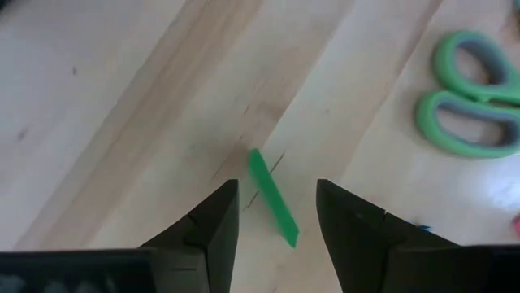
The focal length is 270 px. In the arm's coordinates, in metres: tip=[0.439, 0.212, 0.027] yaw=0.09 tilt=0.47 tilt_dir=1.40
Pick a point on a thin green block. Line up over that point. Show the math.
Thin green block: at (271, 197)
Going straight down, the gripper lands at: (272, 187)
Gap right in the picture ≈ 0.000 m
Gap up in the picture ≈ -0.005 m
Picture right, in the arm's axes = (cos(yaw), sin(yaw)) = (cos(0.09), sin(0.09)) = (0.996, 0.090)
Picture up, in the arm's axes = (-sin(yaw), cos(yaw)) = (-0.090, 0.996)
Move = gap right × picture right + gap up × picture up = 0.000 × (0.996, 0.090) + (-0.005) × (-0.090, 0.996) = (0.000, -0.005) m
New position = tip + move = (0.439, 0.212) + (0.000, -0.005) = (0.439, 0.207) m
Distance to move = √(0.000² + (-0.005)²) = 0.005 m
Already lined up (within 0.02 m)? 0.005 < 0.02, so yes
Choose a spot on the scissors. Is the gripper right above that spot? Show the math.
Scissors: at (472, 106)
Going straight down, the gripper lands at: (272, 187)
Gap right in the picture ≈ 0.121 m
Gap up in the picture ≈ 0.046 m
Picture right, in the arm's axes = (cos(yaw), sin(yaw)) = (cos(0.09), sin(0.09)) = (0.996, 0.090)
Picture up, in the arm's axes = (-sin(yaw), cos(yaw)) = (-0.090, 0.996)
Move = gap right × picture right + gap up × picture up = 0.121 × (0.996, 0.090) + 0.046 × (-0.090, 0.996) = (0.116, 0.057) m
New position = tip + move = (0.439, 0.212) + (0.116, 0.057) = (0.555, 0.269) m
Distance to move = √(0.116² + 0.057²) = 0.129 m
Lined up (within 0.02 m)? 0.129 ≥ 0.02, so no
